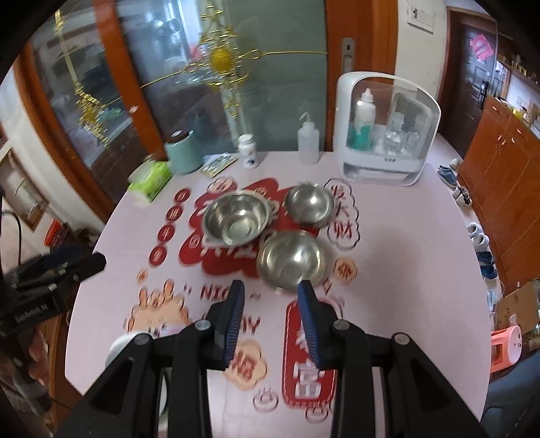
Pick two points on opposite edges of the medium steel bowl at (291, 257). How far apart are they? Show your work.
Actual size ≈ 12.1 cm
Edges: (257, 260), (326, 260)
Apparent size = 326 - 257 = 69 px
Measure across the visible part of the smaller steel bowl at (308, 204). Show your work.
Actual size ≈ 10.8 cm
Edges: (285, 198), (333, 210)
Apparent size = sqrt((333 - 285)^2 + (210 - 198)^2) = 49 px
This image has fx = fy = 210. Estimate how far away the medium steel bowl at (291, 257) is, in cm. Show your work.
Depth = focal length * actual size / apparent size = 210 * 12.1 / 69 = 36.8 cm
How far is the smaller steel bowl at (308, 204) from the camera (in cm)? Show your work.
Depth = focal length * actual size / apparent size = 210 * 10.8 / 49 = 46.3 cm
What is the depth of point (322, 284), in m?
0.382
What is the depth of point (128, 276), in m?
0.432
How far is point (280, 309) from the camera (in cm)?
36.3
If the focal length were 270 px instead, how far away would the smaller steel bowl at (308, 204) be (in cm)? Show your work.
Depth = focal length * actual size / apparent size = 270 * 10.8 / 49 = 59.5 cm
